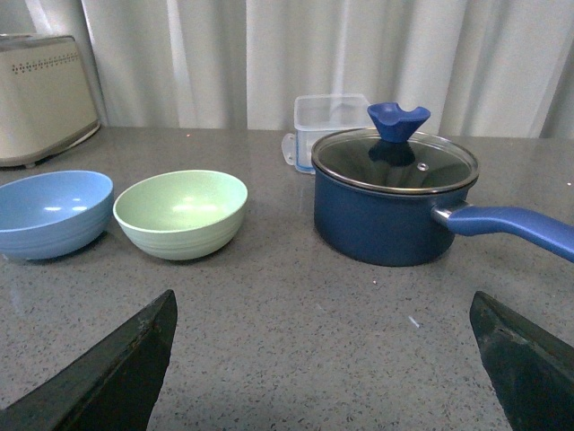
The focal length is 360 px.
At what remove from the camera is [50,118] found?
0.595 metres

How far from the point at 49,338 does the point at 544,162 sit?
0.722 metres

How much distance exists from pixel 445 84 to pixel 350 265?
0.489 metres

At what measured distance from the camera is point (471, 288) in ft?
1.078

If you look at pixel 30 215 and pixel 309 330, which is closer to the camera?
pixel 309 330

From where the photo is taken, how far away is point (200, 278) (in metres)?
0.342

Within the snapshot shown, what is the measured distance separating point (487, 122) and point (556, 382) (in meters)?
0.758

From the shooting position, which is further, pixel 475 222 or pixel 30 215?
pixel 30 215

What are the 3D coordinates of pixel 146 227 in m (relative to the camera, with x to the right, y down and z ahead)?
(-0.151, 0.008, 0.382)

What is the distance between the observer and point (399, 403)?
234 millimetres

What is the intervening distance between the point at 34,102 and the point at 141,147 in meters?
0.170

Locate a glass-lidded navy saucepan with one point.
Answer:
[390,211]

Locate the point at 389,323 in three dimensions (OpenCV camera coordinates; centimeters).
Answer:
(8.4, 8.5, 29.2)

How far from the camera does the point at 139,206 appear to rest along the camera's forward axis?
0.384m

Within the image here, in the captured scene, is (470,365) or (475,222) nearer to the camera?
(470,365)

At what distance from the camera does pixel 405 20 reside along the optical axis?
0.634 metres

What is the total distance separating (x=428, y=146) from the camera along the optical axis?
1.263 feet

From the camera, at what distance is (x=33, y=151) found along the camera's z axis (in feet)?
1.857
